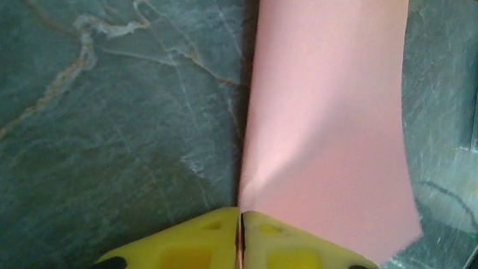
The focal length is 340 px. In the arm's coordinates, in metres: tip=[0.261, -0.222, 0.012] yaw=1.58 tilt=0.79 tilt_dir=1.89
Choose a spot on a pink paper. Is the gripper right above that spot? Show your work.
Pink paper: pixel (326, 170)
Spot straight below the gripper: (233, 226)
Gap right in the picture: about 0.043 m
Gap up in the picture: about 0.005 m
Picture right, in the arm's axes = (cos(yaw), sin(yaw)) = (cos(1.58), sin(1.58)) = (-0.009, 1.000)
Picture up, in the arm's axes = (-sin(yaw), cos(yaw)) = (-1.000, -0.009)
Move = gap right * picture right + gap up * picture up = 0.043 * (-0.009, 1.000) + 0.005 * (-1.000, -0.009) = (-0.005, 0.043) m
Target = tip + move = (0.261, -0.222) + (-0.005, 0.043) = (0.256, -0.179) m
Distance to move = sqrt((-0.005)^2 + 0.043^2) = 0.043 m
Lined up (within 0.02 m)? 0.043 >= 0.02, so no
